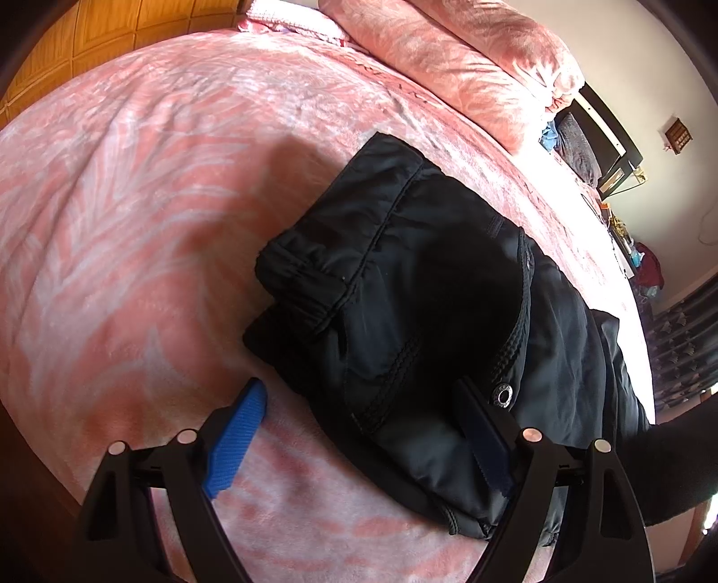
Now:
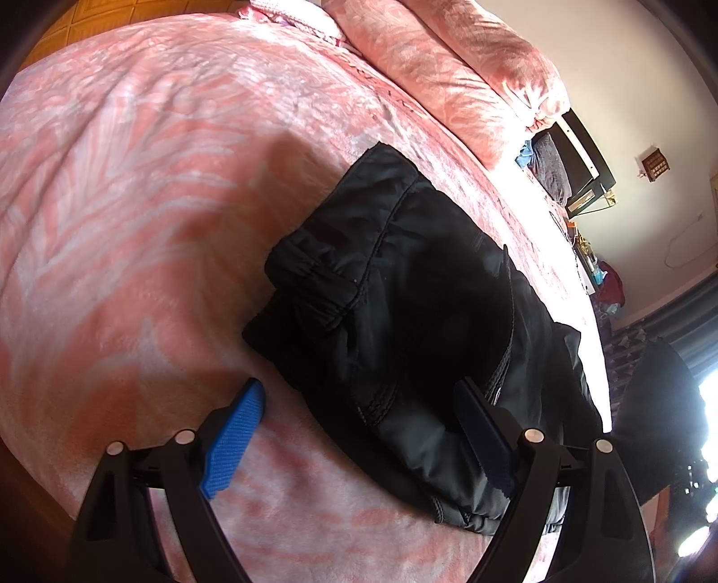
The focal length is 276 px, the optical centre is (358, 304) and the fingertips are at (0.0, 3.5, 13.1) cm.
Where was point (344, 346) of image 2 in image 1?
[335, 350]
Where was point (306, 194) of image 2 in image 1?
[311, 194]
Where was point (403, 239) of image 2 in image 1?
[407, 230]
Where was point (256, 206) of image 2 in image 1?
[258, 211]
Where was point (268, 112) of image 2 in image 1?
[270, 119]
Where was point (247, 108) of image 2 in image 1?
[247, 117]
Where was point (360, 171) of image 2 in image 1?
[357, 164]
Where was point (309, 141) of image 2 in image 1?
[314, 142]
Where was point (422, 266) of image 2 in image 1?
[432, 258]
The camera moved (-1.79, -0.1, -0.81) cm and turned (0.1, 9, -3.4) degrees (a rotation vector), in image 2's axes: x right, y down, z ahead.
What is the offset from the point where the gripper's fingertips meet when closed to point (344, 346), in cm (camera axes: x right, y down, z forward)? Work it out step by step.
In image 1: (335, 350)
Lens distortion: small
Corrected for the turn = (335, 350) rotated by (-0.1, -9, 3.4) degrees = (288, 349)
Disparity in x = 288 - 344 = -56 px
Pixels from centre = 288 - 358 = -70 px
Depth = (focal length * move right - pixels from centre * move ahead) / disparity = (276 * (-1.79) - (-70) * (-0.81)) / (-56) = (-494.04 - 56.7) / (-56) = -550.74 / (-56) = 9.8 cm
Right of the camera = (x - centre x) * depth / focal length = (344 - 358) * 9.8 / 276 = -0.5 cm
Down from the camera = (y - centre y) * depth / focal length = (346 - 304) * 9.8 / 276 = 1.5 cm
Offset = (right, down, depth) - fingertips = (-0.5, 1.5, 9.8) - (0.0, 3.5, 13.1) = (-0.5, -2.0, -3.3) cm
Between the fingers? no
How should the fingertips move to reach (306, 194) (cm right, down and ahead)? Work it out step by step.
In image 1: (311, 194)
Lens distortion: small
Corrected for the turn = (311, 194) rotated by (-0.1, -9, 3.4) degrees = (272, 186)
Disparity in x = 272 - 306 = -34 px
Pixels from centre = 272 - 358 = -86 px
Depth = (focal length * move right - pixels from centre * move ahead) / disparity = (276 * (-1.79) - (-86) * (-0.81)) / (-34) = (-494.04 - 69.66) / (-34) = -563.7 / (-34) = 16.6 cm
Right of the camera ~ -3.4 cm
Down from the camera ~ -7.1 cm
Offset = (right, down, depth) - fingertips = (-3.4, -7.1, 16.6) - (0.0, 3.5, 13.1) = (-3.4, -10.6, 3.5) cm
Between the fingers? no
